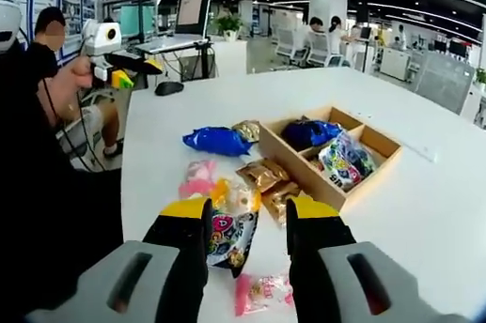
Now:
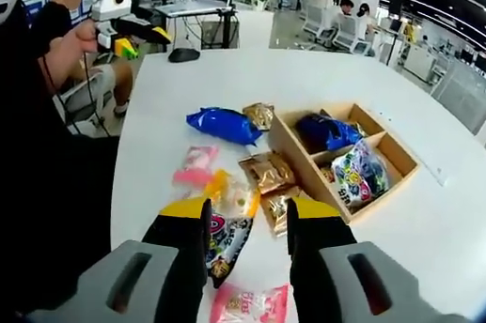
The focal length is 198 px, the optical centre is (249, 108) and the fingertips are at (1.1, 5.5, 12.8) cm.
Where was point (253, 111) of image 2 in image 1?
[241, 127]
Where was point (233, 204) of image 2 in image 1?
[237, 204]
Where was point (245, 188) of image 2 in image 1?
[246, 189]
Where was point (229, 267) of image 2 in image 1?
[244, 256]
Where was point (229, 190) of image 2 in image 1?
[231, 192]
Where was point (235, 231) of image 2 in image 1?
[244, 224]
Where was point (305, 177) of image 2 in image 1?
[298, 174]
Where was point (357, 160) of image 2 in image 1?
[341, 148]
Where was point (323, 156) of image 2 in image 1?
[310, 151]
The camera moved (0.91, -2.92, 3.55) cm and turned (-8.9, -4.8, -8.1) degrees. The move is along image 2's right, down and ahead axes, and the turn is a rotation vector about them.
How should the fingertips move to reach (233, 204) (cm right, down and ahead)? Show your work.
Same point in image 1: (237, 204)
Lens distortion: small
Without the rotation = (237, 204) rotated by (8.9, 4.8, 8.1) degrees = (243, 167)
Shift in y = 167 - 204 = -37 px
Pixels from centre = 167 - 108 = 59 px
Depth = (focal length · move down - pixels from centre · move ahead) / shift = (198 · (-2.92) - 59 · 3.55) / (-37) = (-578.16 - 209.45) / (-37) = -787.61 / (-37) = 21.3 cm
Right of the camera ≈ -1.8 cm
Down from the camera ≈ 11.2 cm
From the fingertips = (right, down, depth) - fingertips = (-1.8, 11.2, 21.3) - (1.1, 5.5, 12.8) = (-2.9, 5.7, 8.5) cm
Between the fingers? no
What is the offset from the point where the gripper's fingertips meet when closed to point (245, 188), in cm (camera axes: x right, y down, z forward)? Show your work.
Same point in image 1: (246, 189)
Lens distortion: small
Without the rotation = (246, 189) rotated by (8.9, 4.8, 8.1) degrees = (254, 155)
Shift in y = 155 - 188 = -33 px
Pixels from centre = 155 - 108 = 47 px
Depth = (focal length · move down - pixels from centre · move ahead) / shift = (198 · (-2.92) - 47 · 3.55) / (-33) = (-578.16 - 166.85) / (-33) = -745.01 / (-33) = 22.6 cm
Right of the camera ≈ -0.4 cm
Down from the camera ≈ 9.7 cm
From the fingertips = (right, down, depth) - fingertips = (-0.4, 9.7, 22.6) - (1.1, 5.5, 12.8) = (-1.5, 4.2, 9.8) cm
Between the fingers? no
